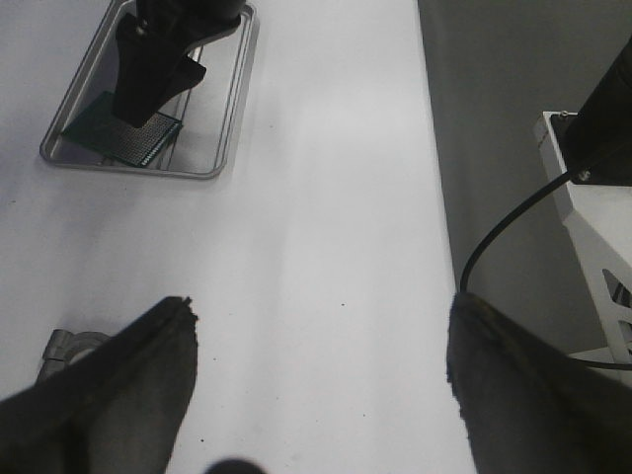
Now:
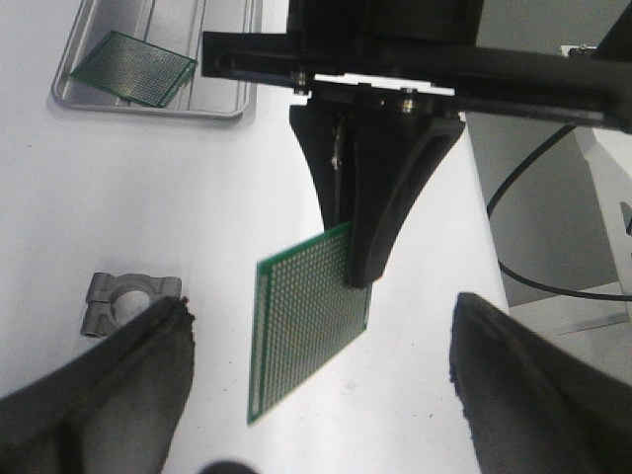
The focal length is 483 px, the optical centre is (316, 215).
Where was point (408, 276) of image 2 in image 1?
[369, 343]
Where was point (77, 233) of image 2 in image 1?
[45, 289]
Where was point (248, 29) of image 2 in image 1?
[233, 96]
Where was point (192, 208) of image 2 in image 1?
[159, 267]
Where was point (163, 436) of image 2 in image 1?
on the gripper
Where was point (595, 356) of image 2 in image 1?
hidden
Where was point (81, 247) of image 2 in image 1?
[47, 303]
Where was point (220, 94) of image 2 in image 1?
[200, 154]
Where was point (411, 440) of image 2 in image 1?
out of view
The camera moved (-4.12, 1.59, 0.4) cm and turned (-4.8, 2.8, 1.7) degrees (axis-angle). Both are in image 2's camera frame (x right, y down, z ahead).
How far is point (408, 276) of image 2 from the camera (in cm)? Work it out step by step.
Match in image 1: (369, 343)
Lens distortion: small
With the camera's turn undone = (369, 343) rotated by (4.8, -2.8, -1.7) degrees = (348, 299)
Disparity in x = 348 - 408 = -60 px
Pixels from centre = 348 - 316 = 32 px
Depth = (focal length × move right - pixels from centre × move ahead) / disparity = (483 × (-4.12) - 32 × 0.4) / (-60) = (-1989.96 - 12.8) / (-60) = -2002.76 / (-60) = 33.4 cm
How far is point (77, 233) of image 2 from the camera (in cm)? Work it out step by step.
Match in image 1: (45, 289)
Lens distortion: small
With the camera's turn undone = (45, 289) rotated by (4.8, -2.8, -1.7) degrees = (18, 258)
Disparity in x = 18 - 77 = -59 px
Pixels from centre = 18 - 316 = -298 px
Depth = (focal length × move right - pixels from centre × move ahead) / disparity = (483 × (-4.12) - (-298) × 0.4) / (-59) = (-1989.96 - (-119.2)) / (-59) = -1870.76 / (-59) = 31.7 cm
